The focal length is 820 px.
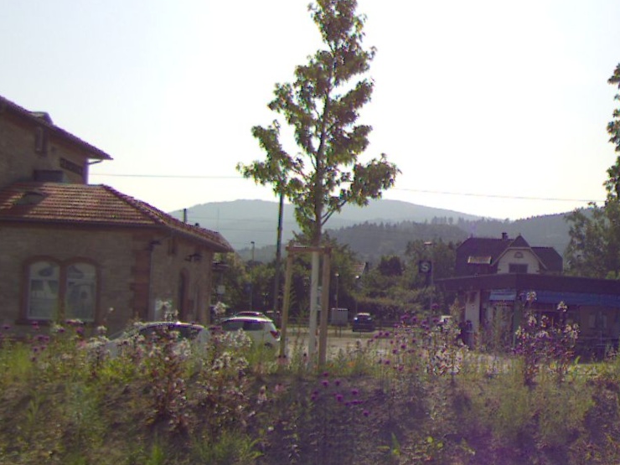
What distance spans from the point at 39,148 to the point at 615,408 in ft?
111

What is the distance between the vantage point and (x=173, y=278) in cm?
3498

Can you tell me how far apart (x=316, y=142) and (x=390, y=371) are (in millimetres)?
6324

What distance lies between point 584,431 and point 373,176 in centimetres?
770

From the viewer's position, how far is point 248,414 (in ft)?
23.6

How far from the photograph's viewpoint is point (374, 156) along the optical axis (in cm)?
1282

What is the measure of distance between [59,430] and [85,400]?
69 cm

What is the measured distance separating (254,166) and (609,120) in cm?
3396

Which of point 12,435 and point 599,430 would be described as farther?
point 12,435

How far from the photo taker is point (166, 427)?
23.7 feet

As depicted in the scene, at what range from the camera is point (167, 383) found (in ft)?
24.7

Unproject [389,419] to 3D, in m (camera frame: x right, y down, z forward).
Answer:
(0.67, 1.51, 6.89)

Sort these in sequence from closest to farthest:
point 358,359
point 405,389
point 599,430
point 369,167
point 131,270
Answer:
1. point 599,430
2. point 405,389
3. point 358,359
4. point 369,167
5. point 131,270

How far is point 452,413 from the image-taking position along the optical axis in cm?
698

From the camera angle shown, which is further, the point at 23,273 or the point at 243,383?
the point at 23,273

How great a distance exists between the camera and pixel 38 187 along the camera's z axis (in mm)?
33676

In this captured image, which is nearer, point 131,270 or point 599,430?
point 599,430

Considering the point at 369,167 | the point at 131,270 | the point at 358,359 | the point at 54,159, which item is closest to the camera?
the point at 358,359

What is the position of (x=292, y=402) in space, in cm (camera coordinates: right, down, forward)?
(-12, 137, 698)

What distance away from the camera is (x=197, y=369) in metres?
7.68

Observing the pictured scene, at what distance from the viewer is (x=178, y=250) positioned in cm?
3559

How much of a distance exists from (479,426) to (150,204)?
93.1 ft

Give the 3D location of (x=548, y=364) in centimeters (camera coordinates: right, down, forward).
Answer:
(213, 114, 714)
